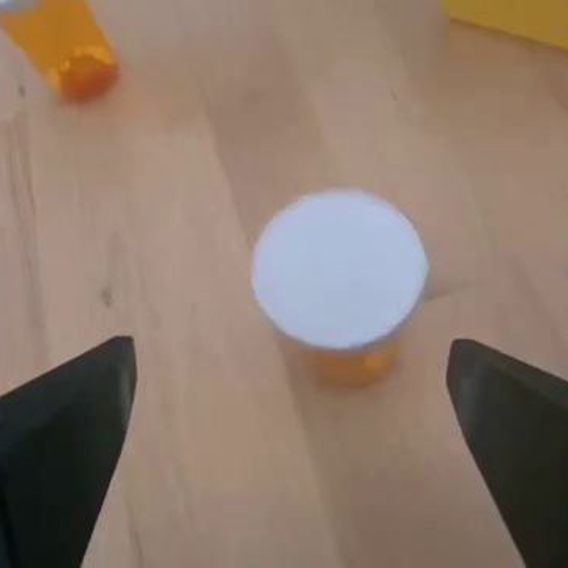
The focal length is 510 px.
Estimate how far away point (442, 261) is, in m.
0.200
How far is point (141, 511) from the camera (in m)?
0.190
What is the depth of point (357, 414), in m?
0.186
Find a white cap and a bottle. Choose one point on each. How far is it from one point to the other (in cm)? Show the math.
White cap: at (340, 269), depth ≈ 13.9 cm
Bottle: at (49, 26), depth ≈ 23.3 cm
Offset across the image ≈ 16.2 cm
Depth offset = 23.3 - 13.9 = 9.4 cm
Distance = √(offset across the image² + depth offset²) = √(16.2² + 9.4²) = 18.7 cm
